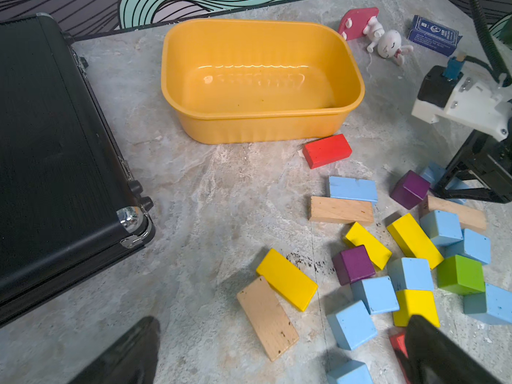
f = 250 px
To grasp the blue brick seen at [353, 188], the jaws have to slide right.
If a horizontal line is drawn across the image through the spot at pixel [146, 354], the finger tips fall above it.
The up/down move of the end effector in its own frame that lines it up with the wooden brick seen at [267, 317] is 4.2 inches down.
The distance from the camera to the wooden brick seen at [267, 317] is 8.5 inches.
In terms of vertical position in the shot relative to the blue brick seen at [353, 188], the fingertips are further down.
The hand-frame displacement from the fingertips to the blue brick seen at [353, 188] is 3.4 inches right, 2.2 inches down and 8.1 inches forward.
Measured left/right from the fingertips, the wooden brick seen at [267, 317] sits 0.5 inches left.
